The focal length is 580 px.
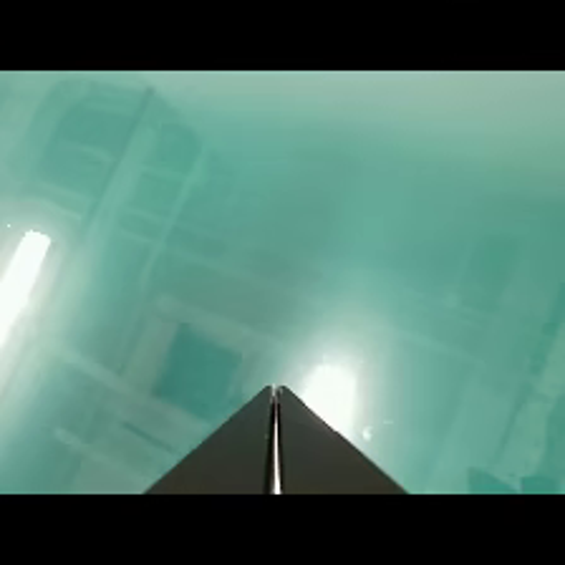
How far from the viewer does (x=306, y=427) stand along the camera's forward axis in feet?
0.441

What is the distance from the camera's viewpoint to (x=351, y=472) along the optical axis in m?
0.111

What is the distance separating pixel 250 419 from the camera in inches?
5.53

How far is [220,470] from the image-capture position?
11.3 centimetres

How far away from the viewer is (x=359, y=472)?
0.112 m

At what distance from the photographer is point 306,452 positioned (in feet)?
0.398
